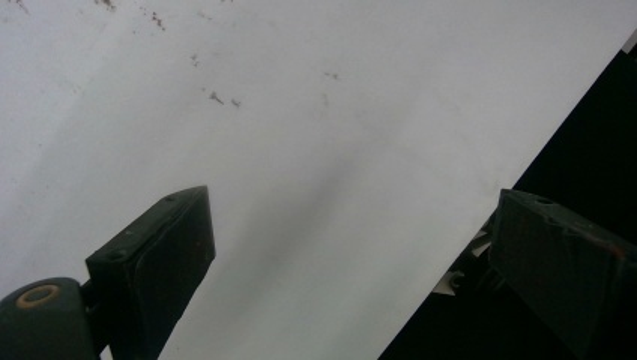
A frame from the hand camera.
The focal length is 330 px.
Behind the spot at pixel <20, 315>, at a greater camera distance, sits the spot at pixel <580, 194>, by 29.9 cm.
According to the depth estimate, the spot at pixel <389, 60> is 19.8 cm from the camera.
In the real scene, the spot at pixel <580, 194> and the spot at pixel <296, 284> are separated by 33.2 cm, point to point.
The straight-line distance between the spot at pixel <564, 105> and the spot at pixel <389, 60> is 13.8 cm.
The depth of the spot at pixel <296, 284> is 20.8 cm.
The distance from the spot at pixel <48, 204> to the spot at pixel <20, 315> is 15.0 cm.
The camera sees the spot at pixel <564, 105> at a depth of 23.1 cm.
